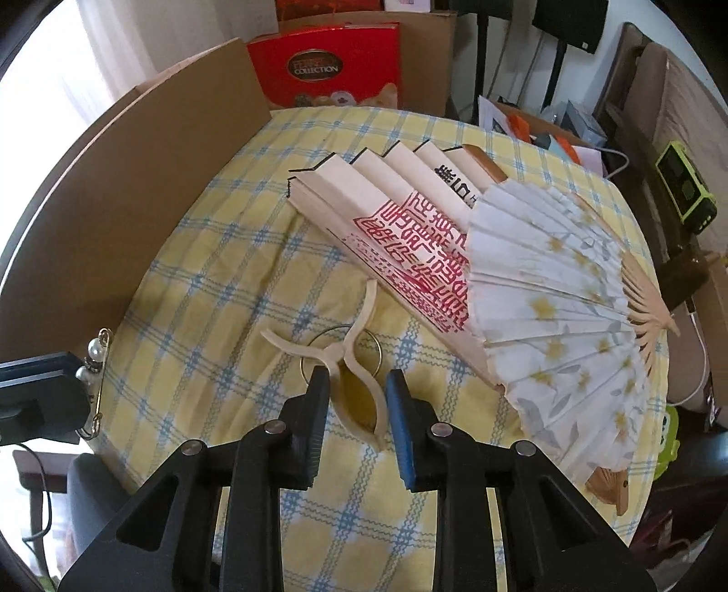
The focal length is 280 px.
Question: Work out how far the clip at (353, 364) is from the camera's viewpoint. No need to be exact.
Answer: approx. 14 centimeters

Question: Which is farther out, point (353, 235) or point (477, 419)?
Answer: point (353, 235)

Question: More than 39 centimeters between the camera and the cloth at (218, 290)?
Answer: nope

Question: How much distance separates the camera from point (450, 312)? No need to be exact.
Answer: approx. 13 centimeters

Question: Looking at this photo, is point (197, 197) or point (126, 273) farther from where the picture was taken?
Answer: point (197, 197)

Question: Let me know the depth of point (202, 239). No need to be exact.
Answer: approx. 19 centimeters

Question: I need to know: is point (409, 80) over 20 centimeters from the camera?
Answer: yep

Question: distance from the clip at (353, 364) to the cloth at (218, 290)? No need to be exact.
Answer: approx. 10 centimeters

